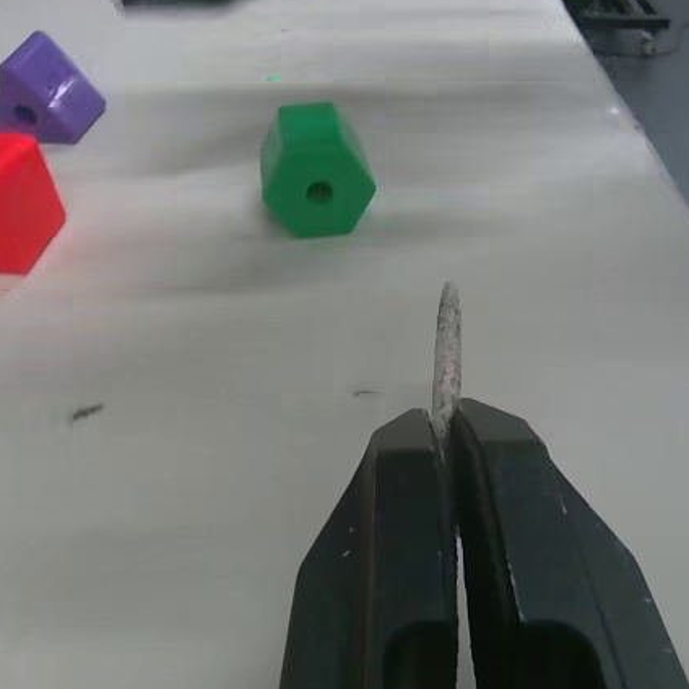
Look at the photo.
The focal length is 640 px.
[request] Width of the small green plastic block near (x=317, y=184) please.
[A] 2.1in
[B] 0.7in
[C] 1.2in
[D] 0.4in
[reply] [C]
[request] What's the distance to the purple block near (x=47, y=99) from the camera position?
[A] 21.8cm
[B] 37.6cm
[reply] [A]
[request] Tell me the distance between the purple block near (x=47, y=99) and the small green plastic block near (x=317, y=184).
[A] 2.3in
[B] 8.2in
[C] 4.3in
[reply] [C]
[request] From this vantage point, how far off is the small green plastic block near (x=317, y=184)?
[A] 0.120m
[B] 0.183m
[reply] [B]
